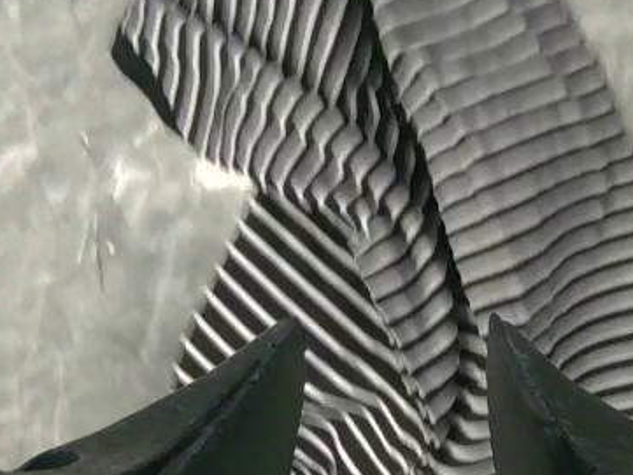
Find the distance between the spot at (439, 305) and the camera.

0.259 meters.

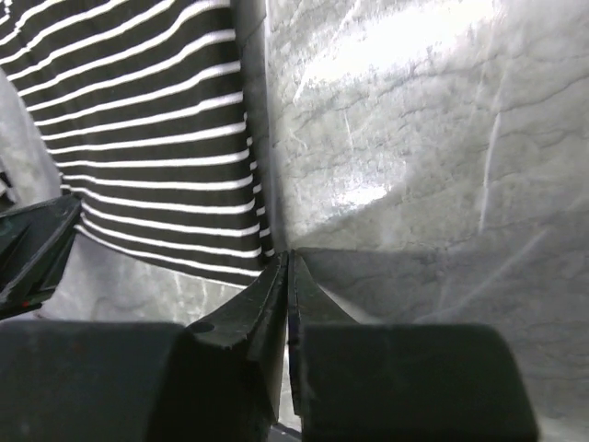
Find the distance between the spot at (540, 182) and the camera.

0.086 meters.

